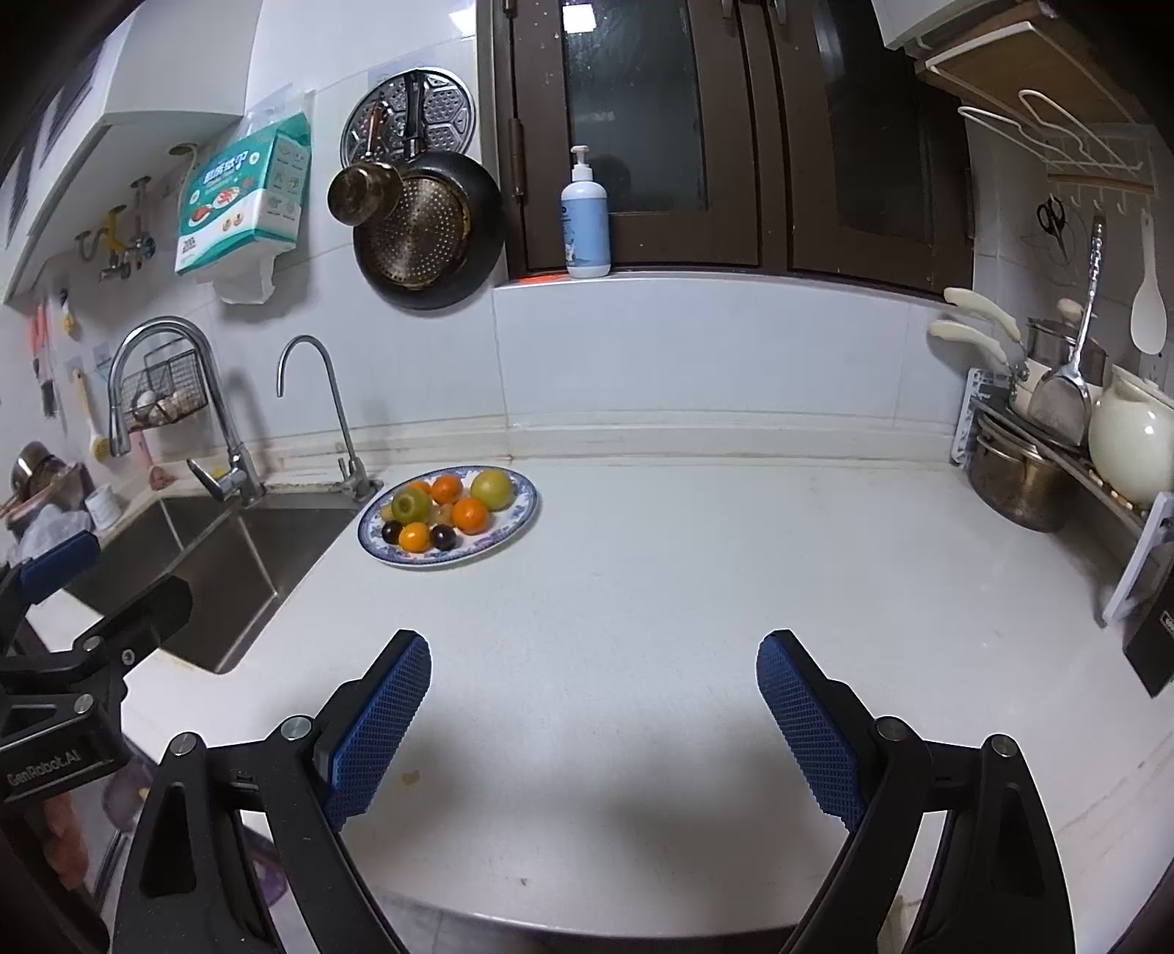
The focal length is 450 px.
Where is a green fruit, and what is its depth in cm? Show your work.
Pixel: (491, 488)
Endpoints: (477, 476), (512, 502)
Apparent size = sqrt((512 - 477)^2 + (502 - 476)^2) = 44 px
Actual size ≈ 5.0 cm
Distance = focal length * actual size / apparent size = 450 * 5.0 / 44 = 51.1 cm
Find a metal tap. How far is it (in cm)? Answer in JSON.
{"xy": [242, 478], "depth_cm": 60.5}
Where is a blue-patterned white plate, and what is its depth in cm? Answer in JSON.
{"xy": [511, 521], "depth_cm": 48.3}
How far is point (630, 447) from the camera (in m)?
0.620
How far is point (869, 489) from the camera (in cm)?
51.8
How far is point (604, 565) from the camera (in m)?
0.426
